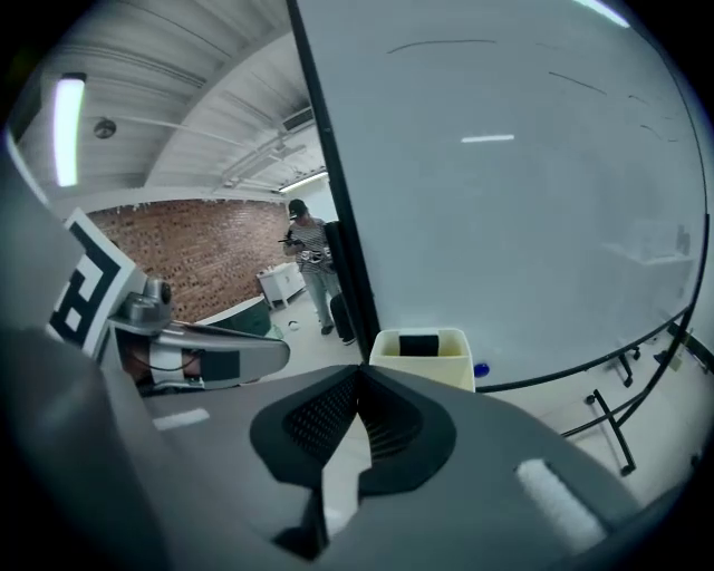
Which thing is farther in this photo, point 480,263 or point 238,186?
point 238,186

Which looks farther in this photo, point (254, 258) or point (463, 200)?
point (254, 258)

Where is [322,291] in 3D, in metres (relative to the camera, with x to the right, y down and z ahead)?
(-0.379, 0.096, 1.775)

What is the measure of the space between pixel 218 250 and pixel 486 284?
10.913 ft

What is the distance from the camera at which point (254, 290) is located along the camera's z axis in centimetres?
293.5

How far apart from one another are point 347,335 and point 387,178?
1.691 m

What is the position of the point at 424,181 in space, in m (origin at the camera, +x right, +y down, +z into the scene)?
(0.069, -0.107, 0.155)

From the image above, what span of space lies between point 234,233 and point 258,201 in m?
0.974

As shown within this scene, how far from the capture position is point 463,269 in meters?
0.177

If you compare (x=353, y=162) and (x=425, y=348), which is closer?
(x=353, y=162)

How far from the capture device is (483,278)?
0.564ft

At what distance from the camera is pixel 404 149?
0.483 feet

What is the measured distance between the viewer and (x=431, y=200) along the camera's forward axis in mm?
161

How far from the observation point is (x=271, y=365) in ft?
0.351

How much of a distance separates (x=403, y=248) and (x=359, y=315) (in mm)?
110

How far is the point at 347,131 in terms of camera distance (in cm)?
15.4

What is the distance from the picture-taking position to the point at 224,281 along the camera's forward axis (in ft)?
7.847

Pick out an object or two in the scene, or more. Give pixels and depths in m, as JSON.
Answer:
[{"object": "eraser", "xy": [417, 345], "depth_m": 0.227}]
